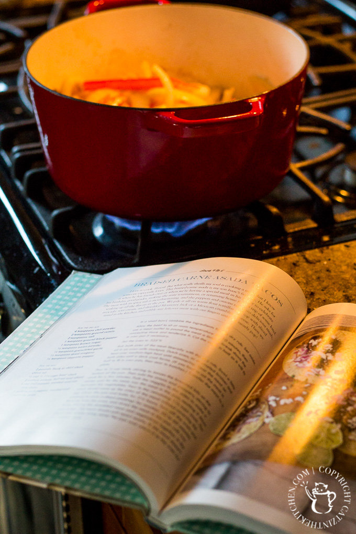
**Estimate the camera's range to the pot handle @ (207,124).**
Around 604 mm

**Estimate the camera's range to the red bell pepper strip @ (135,84).**
Around 768 mm

**Give me a length estimate for the pot handle @ (207,124).**
Around 90 mm

**how big is the red bell pepper strip @ (135,84) lengthwise**
Around 117 mm

**Judging from the image, how far is the pot handle @ (207,124) from the red bell pepper strip @ (135,84)?**
Around 190 mm

**Give me the width of the red bell pepper strip @ (135,84), please.**
Around 12 mm

